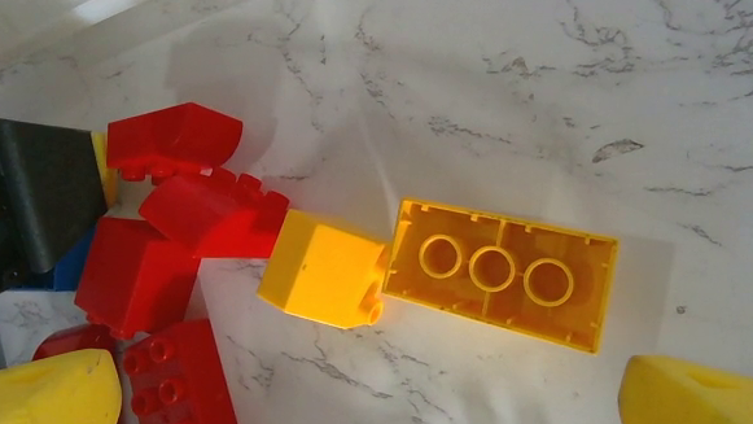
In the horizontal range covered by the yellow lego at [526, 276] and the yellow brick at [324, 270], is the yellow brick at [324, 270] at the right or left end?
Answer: left
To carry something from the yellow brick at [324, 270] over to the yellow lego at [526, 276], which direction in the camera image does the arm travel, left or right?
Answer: right
